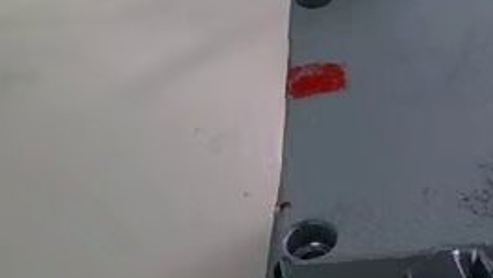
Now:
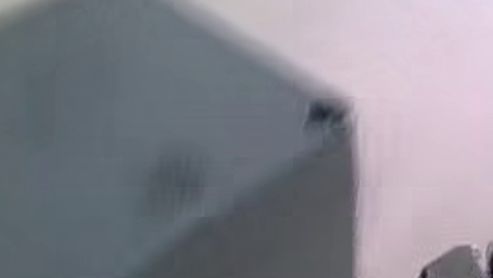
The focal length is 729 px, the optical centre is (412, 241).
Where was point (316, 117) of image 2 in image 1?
moved
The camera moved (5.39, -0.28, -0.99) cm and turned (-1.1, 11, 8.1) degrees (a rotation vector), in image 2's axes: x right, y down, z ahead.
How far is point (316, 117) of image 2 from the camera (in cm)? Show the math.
In image 1: it moved, so can't triangulate
Depth by eye ≈ 13.2 cm
